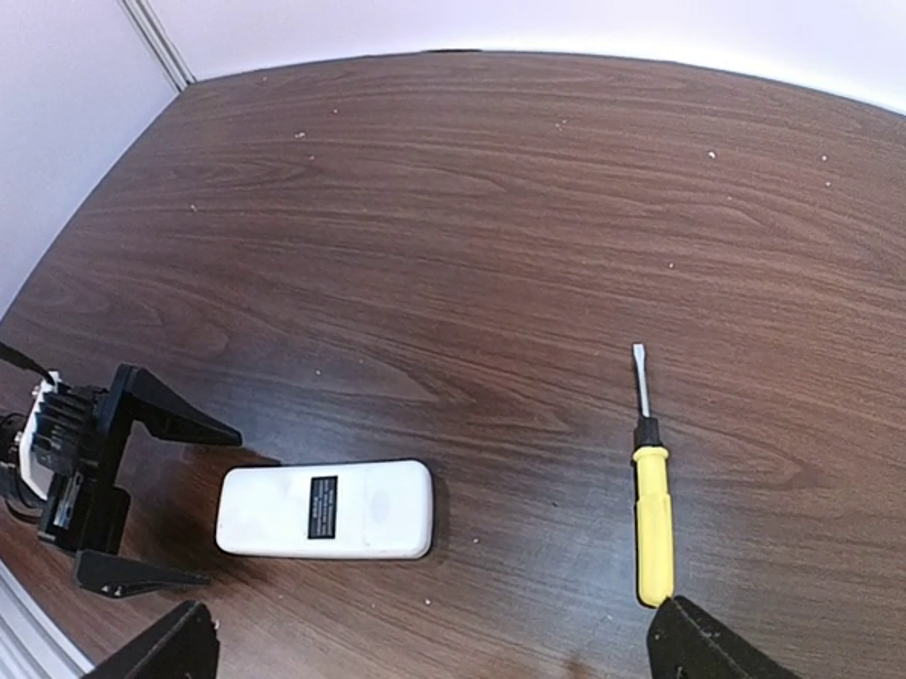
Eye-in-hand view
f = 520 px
<question>Is the tool tip left of the screwdriver? (Y/N)</question>
<answer>Y</answer>
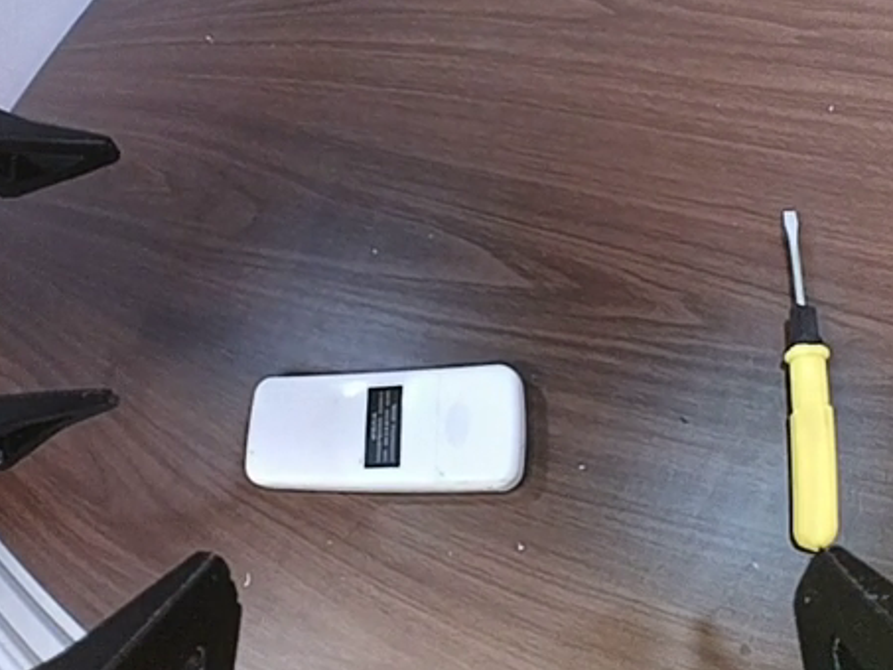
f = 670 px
<question>Is the tool tip left of the screwdriver? (Y/N)</question>
<answer>Y</answer>
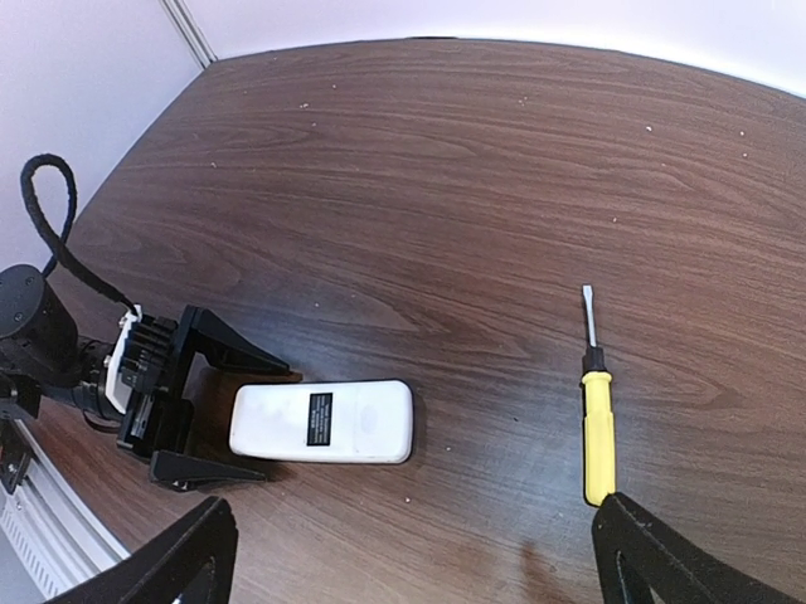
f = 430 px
<question>Is the tool tip left of the white remote control? (Y/N)</question>
<answer>N</answer>
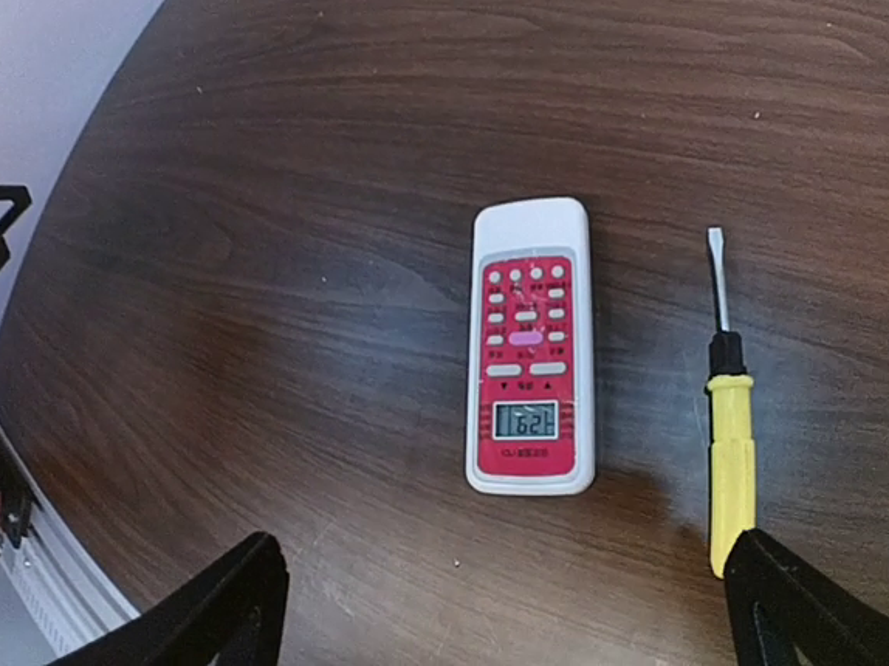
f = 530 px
<question>Is the tool tip left of the remote? (Y/N)</question>
<answer>Y</answer>
